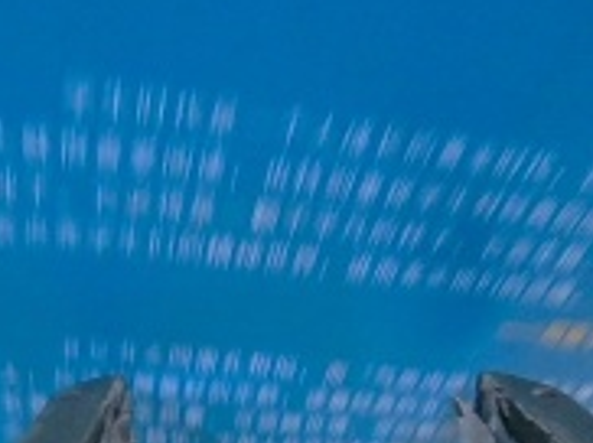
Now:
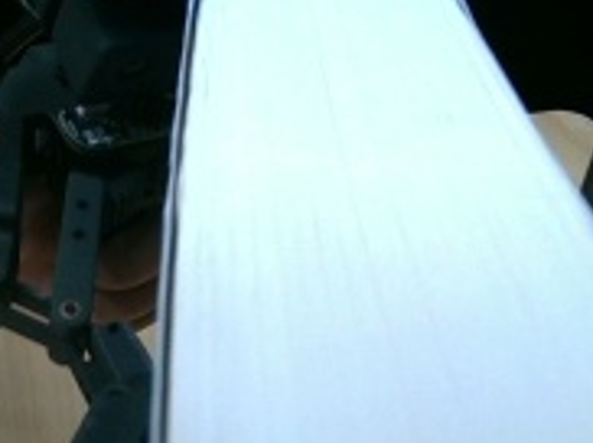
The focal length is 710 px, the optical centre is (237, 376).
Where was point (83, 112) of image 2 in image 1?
out of view
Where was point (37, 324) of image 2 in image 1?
moved
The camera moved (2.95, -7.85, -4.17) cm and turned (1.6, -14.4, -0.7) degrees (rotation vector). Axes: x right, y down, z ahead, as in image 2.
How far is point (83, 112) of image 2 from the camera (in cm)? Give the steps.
Same point in image 1: out of view, so can't triangulate
Depth by eye: about 19.4 cm
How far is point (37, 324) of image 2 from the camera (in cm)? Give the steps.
Same point in image 1: it moved, so can't triangulate
Depth by eye: about 17.9 cm
